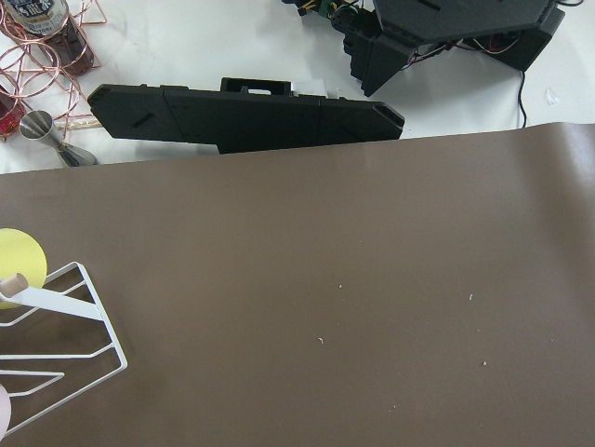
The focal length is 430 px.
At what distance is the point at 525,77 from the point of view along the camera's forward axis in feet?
2.29

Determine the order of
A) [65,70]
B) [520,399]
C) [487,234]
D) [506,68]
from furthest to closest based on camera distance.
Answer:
[506,68] > [65,70] > [487,234] > [520,399]

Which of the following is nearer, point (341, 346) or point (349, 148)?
point (341, 346)

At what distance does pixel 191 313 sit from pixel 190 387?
0.254ft

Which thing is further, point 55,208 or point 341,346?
point 55,208

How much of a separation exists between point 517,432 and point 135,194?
0.50 m

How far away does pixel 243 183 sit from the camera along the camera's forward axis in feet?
1.72

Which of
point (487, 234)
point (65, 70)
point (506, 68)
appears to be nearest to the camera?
point (487, 234)

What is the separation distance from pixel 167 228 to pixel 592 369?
497mm

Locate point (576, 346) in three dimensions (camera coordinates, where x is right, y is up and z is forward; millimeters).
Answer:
(306, -133, 473)

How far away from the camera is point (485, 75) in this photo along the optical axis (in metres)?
0.69

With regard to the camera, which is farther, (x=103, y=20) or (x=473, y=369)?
(x=103, y=20)

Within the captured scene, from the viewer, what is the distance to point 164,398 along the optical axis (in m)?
0.45

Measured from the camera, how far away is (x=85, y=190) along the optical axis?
518 mm

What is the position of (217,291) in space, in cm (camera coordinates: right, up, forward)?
(-9.1, -7.3, 48.6)

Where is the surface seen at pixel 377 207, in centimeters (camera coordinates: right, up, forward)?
(9.6, 2.3, 51.7)

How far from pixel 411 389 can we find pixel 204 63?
56.0 cm

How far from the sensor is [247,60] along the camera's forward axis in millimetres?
693

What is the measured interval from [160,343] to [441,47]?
607mm

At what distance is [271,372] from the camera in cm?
46.1

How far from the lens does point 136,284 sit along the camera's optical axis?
48.7cm

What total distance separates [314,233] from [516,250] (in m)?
0.24

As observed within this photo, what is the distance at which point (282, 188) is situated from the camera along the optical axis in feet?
1.72
